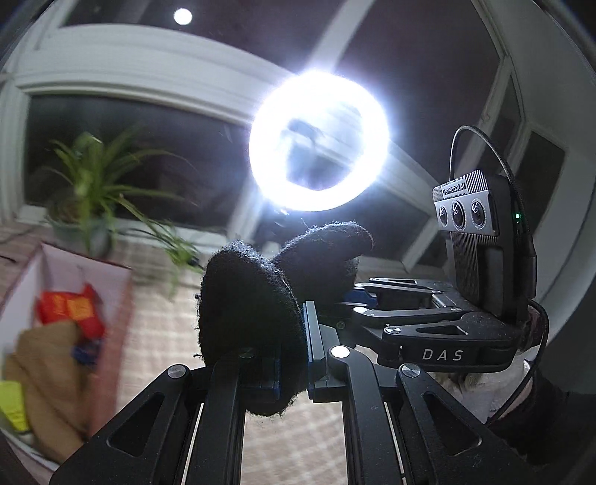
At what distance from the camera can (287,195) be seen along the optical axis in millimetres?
406

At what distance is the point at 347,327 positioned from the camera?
0.129 meters

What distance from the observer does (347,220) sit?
0.748m

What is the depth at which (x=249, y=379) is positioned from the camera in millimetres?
69

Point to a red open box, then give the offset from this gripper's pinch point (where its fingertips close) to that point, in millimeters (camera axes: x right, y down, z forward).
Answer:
[112,284], offset (-279, 21, 139)

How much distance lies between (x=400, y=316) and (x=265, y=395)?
3.04 inches

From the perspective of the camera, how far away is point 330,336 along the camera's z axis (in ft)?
0.300

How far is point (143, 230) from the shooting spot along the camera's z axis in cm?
46.4

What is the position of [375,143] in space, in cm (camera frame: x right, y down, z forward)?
(15.8, -20.0, 39.0)

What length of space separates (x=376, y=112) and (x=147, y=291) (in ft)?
1.709

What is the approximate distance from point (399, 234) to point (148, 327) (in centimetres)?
96.9

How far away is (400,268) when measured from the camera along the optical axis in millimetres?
1044

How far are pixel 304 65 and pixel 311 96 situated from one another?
0.541 feet

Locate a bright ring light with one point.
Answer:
(319, 144)

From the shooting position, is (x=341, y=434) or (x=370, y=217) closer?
(x=341, y=434)

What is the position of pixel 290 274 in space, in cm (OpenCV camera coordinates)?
(-0.2, 1.5, 13.3)

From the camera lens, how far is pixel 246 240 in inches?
22.50

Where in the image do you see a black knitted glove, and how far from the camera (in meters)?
[253,313], 0.088 meters

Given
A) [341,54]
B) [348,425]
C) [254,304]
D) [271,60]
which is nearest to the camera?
[348,425]

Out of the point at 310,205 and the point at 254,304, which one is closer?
the point at 254,304
